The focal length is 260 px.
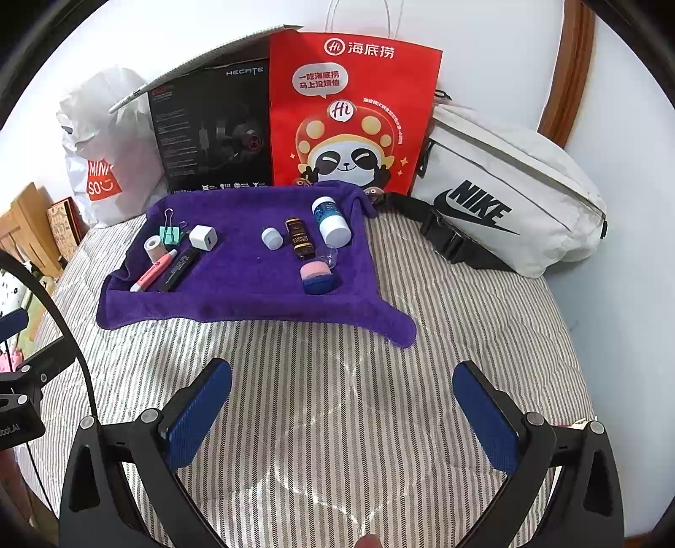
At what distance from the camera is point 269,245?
32.1cm

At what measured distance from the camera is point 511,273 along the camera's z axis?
35.4 cm

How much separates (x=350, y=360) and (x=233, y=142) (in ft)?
1.188

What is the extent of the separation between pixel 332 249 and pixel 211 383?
26.6 centimetres

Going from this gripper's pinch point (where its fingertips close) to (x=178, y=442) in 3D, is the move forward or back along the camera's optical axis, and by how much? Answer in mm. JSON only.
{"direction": "back", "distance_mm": 71}

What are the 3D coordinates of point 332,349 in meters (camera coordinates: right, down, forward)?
(-0.011, 0.064, 0.256)

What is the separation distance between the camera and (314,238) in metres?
0.347

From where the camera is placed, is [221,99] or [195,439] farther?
[221,99]

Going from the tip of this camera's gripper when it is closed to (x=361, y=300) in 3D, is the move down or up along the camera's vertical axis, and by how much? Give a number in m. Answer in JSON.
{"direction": "up", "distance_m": 0.023}

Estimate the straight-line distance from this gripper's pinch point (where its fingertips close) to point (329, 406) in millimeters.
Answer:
119

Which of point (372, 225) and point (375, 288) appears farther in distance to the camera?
point (372, 225)

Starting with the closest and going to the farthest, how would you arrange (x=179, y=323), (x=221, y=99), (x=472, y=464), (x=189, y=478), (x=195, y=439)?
(x=195, y=439) → (x=189, y=478) → (x=472, y=464) → (x=179, y=323) → (x=221, y=99)

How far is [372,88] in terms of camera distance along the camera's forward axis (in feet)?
0.906

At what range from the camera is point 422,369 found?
0.250m

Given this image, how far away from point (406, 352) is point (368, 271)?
0.314ft

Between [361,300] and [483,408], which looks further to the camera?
[361,300]

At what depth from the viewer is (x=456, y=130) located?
0.993 ft

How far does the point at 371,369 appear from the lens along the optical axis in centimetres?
24.7

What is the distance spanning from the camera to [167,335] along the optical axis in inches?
9.64

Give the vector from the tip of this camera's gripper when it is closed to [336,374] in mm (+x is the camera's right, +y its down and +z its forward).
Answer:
(-8, 49, 113)

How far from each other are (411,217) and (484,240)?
0.124 m

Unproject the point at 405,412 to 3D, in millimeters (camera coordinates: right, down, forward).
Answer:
(59, 120, 221)

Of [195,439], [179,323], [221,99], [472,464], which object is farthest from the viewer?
[221,99]

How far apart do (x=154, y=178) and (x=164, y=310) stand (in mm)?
288

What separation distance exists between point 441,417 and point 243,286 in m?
0.260

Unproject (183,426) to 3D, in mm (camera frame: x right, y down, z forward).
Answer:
(-52, 45, 63)

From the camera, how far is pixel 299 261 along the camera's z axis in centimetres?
32.0
